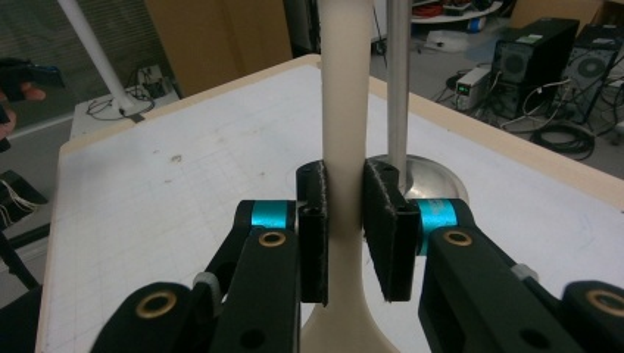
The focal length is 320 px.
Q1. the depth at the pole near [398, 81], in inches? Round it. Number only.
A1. 11

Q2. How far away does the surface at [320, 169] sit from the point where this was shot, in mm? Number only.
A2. 102

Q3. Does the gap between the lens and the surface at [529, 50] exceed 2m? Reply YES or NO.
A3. NO

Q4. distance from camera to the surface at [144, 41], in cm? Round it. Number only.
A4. 240

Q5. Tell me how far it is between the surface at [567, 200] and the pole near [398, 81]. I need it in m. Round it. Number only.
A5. 0.22

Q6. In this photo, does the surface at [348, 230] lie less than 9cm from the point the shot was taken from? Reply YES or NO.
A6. NO

